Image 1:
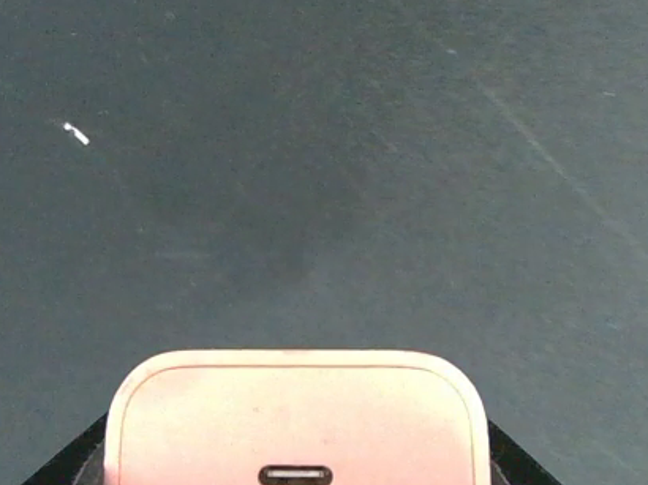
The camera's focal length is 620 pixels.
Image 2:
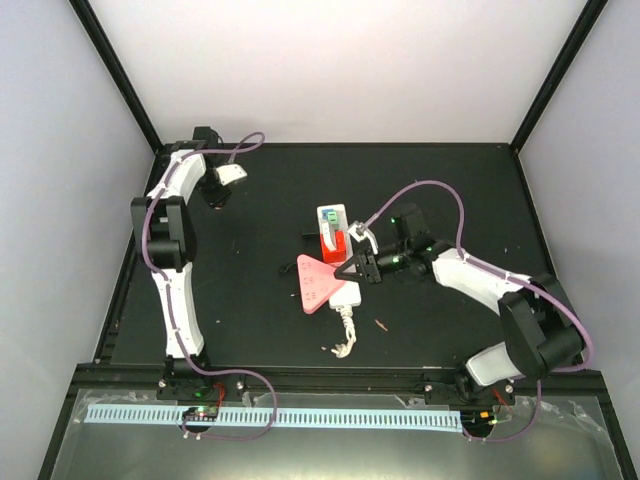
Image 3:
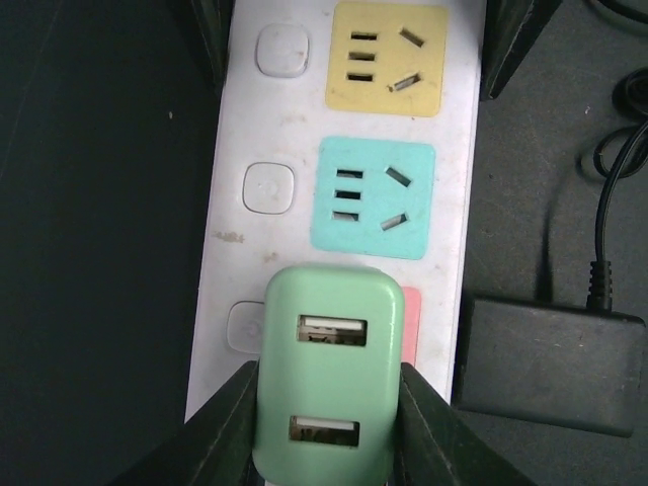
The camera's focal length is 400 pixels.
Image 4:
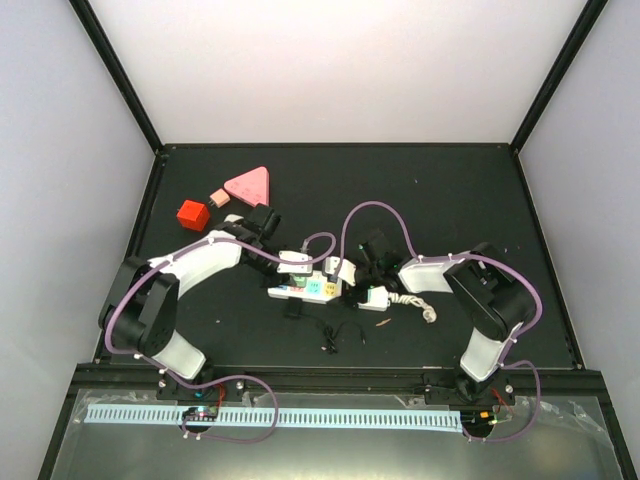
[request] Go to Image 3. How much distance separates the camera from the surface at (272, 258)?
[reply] 11.6 cm.
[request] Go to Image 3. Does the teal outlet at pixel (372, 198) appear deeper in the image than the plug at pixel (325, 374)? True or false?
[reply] True.
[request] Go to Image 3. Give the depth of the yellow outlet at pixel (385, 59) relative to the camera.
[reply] I'd estimate 11.6 cm.
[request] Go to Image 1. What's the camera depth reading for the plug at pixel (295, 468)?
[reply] The camera is 7.4 cm from the plug at pixel (295, 468).
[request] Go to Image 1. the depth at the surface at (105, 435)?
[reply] Roughly 8.2 cm.
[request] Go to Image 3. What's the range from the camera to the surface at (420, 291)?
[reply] 11.2 cm, roughly.
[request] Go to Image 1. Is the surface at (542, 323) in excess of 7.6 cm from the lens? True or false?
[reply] True.
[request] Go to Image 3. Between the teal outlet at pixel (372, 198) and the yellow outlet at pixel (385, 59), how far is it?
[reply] About 4.1 cm apart.
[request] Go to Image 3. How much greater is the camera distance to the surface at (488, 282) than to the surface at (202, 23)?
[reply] Looks like 3.8 cm.
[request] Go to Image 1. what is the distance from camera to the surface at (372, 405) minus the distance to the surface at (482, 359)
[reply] Approximately -6.6 cm.
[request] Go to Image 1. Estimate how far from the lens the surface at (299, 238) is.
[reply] I'd estimate 13.8 cm.
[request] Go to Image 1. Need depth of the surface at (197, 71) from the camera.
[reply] 12.7 cm or so.
